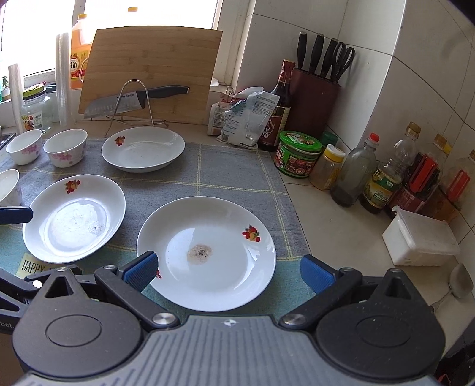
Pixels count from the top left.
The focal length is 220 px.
To be placed on the knife block at (315, 98), does the stained plate at (208, 249) have to go down or up in the frame?
[a] up
[b] down
[a]
Which direction, right or left, would a robot push the green jar to get it to the stained plate at (208, 249)?
[a] right
[b] left
[b]
what move in the camera's directions, left/right, up/down and forward/back, gets the knife block at (315, 98) to where the green jar at (298, 153) is?
[a] 64 millimetres to the right, then 155 millimetres up, then 22 millimetres back
[b] 64 millimetres to the right, then 155 millimetres down, then 22 millimetres back
[c] 64 millimetres to the left, then 155 millimetres down, then 22 millimetres back
[d] 64 millimetres to the left, then 155 millimetres up, then 22 millimetres back
[c]
Is the width of the green jar too great for fingers that open to 200 millimetres?
[a] Yes
[b] No
[b]
Suppose the stained plate at (208, 249) doesn't move. Would the green jar have to travel farther from the camera or closer to the camera to reach it?
[a] closer
[b] farther
[a]
